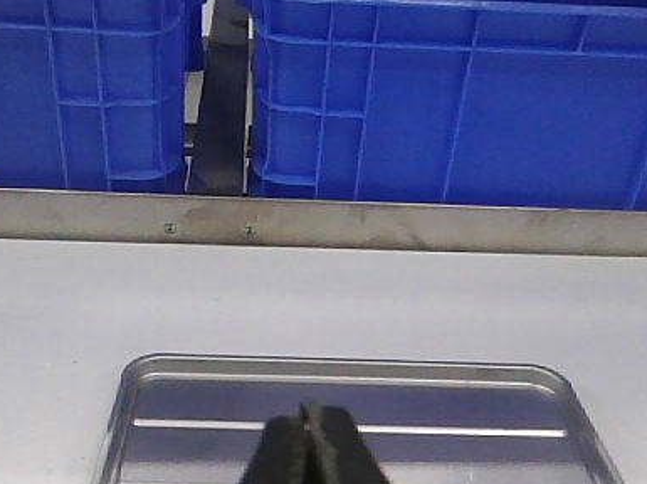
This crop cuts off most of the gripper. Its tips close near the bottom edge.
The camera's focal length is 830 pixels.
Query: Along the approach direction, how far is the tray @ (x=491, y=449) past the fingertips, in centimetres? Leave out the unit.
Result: 24.7
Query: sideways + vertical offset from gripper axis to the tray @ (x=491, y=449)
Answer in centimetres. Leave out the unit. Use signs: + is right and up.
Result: 9.1, -16.1
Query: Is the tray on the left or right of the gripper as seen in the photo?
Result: right
